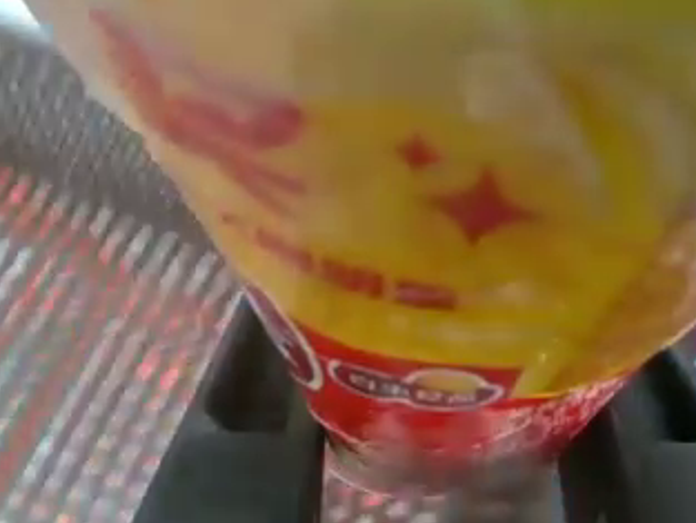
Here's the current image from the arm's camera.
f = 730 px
What distance is the surface at (83, 252) from the camera at? Measure in m. No need to be exact.
About 0.33 meters
How far does the camera sit from the surface at (30, 292)? Measure in m. No need to be exact.
About 0.32 meters
For the log: distance between the surface at (63, 412) and the surface at (1, 461)? Measure in m. No need to be exact.
About 0.03 meters
How far from the camera would you say the surface at (63, 412) is? Measure in m. No need to be exact.
About 0.31 meters
In this picture, how far from the camera is the surface at (41, 239)? Measure in m. No need to be exact.
About 0.33 meters
Could you estimate how far the surface at (181, 352) is from the camera? Measure in m. No need to be exact.
About 0.31 meters
What's the distance from my viewpoint to the surface at (1, 461)? Measure in m. No need to be exact.
About 0.30 meters
